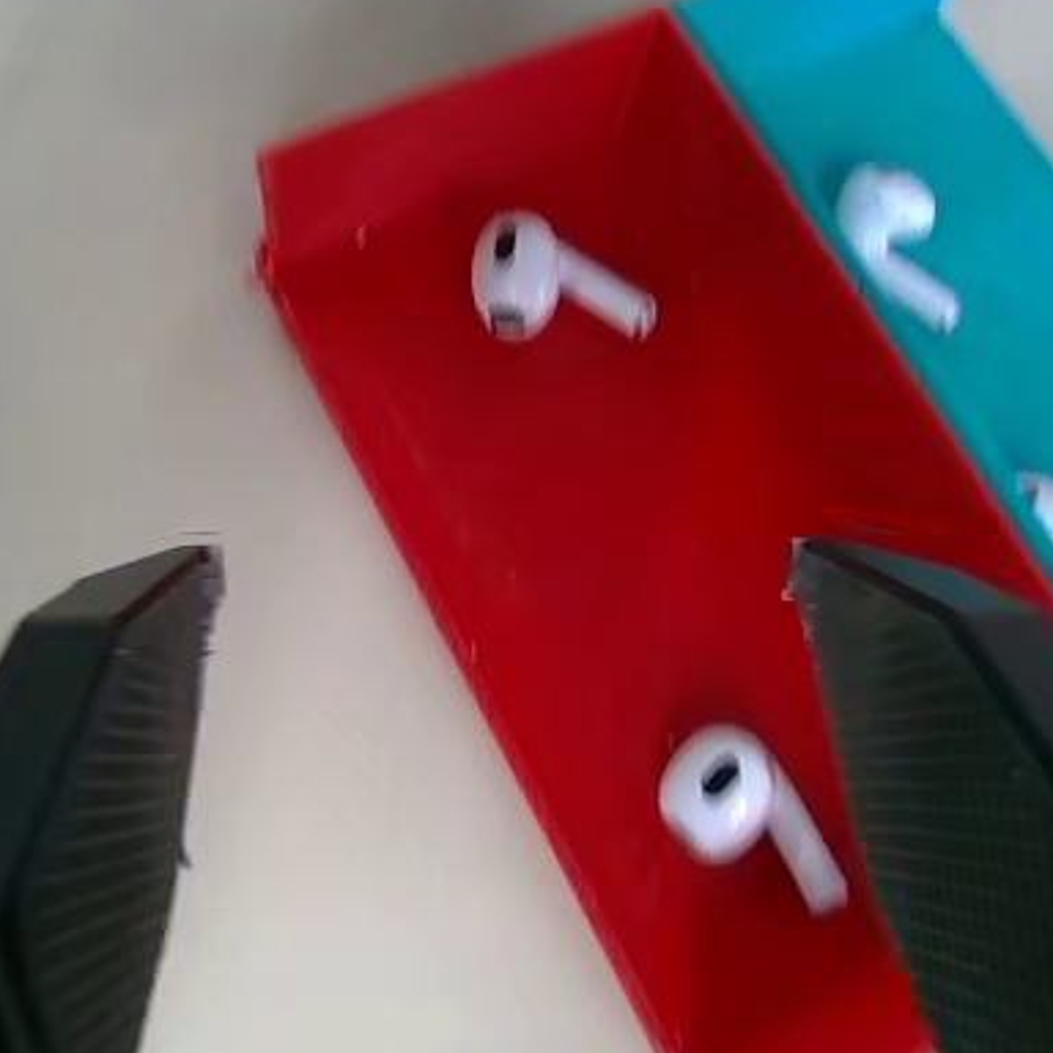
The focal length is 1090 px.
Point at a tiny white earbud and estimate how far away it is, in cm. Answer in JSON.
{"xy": [730, 793], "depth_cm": 16.3}
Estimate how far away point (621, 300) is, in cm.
18.9
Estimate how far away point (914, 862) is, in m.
0.078
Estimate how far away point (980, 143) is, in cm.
22.0
